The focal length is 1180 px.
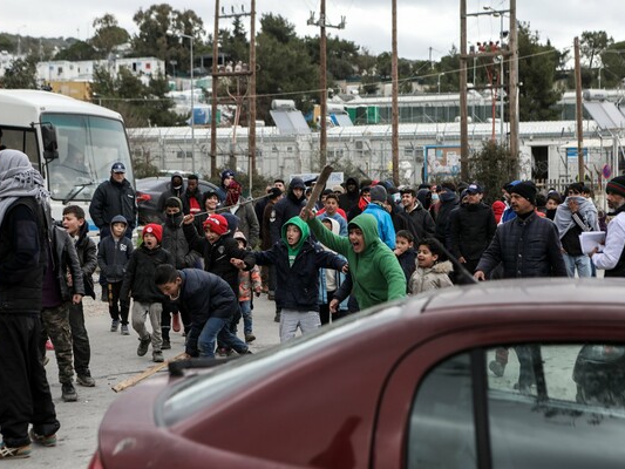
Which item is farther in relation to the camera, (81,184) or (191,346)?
(81,184)

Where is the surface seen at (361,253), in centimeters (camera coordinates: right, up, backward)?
(39, -15, -922)

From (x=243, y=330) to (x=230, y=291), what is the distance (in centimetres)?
380

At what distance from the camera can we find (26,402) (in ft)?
24.9

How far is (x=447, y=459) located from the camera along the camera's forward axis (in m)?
3.13

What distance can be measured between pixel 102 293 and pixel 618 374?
13.5 meters

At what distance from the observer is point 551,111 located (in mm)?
77914

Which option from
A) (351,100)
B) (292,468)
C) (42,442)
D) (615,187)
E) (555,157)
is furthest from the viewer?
(351,100)

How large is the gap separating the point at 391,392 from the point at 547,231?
708 centimetres

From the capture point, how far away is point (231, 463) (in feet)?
10.5

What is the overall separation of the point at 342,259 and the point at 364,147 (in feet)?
138

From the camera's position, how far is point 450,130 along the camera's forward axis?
53.6 m

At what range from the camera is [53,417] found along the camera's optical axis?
8.10 meters

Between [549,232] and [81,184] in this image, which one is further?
[81,184]

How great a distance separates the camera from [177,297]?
10.4 meters

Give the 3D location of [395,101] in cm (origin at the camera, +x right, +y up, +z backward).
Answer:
(287, 459, -4055)

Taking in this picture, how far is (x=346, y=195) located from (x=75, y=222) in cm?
673

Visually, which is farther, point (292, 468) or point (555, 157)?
point (555, 157)

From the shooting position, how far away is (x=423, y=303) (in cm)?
348

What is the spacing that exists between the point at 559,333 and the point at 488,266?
7140 mm

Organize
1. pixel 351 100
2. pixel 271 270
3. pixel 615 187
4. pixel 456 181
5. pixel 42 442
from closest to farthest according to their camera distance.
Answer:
1. pixel 42 442
2. pixel 615 187
3. pixel 271 270
4. pixel 456 181
5. pixel 351 100

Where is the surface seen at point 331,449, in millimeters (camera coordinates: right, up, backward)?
(50, -576, -3146)

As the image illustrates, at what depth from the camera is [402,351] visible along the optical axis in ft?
10.6
